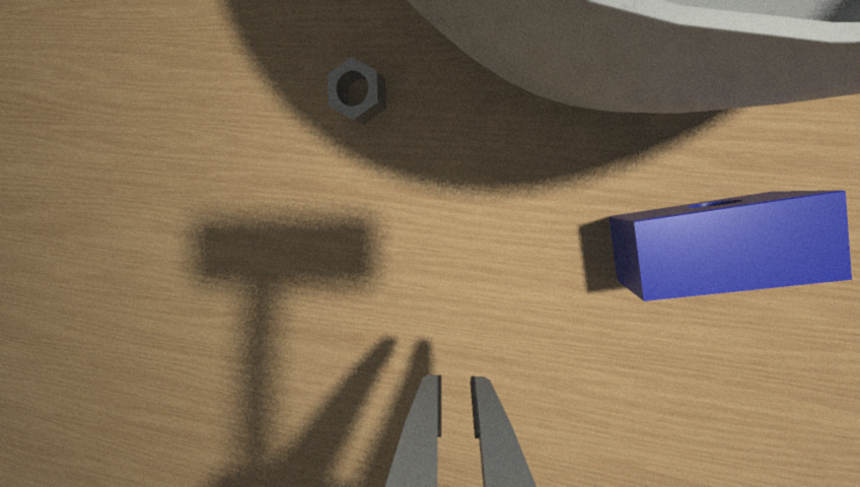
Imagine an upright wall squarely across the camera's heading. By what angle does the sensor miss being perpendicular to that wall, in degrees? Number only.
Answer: 14
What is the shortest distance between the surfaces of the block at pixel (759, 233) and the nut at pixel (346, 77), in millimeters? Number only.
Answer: 124
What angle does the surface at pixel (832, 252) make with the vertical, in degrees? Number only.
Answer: 90
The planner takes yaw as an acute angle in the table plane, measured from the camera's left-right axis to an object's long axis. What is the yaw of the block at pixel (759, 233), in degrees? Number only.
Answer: 10
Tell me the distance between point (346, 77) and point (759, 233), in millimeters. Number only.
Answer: 187
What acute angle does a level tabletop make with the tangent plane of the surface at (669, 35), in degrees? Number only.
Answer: 87
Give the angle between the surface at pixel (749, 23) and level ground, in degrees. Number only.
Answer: 0
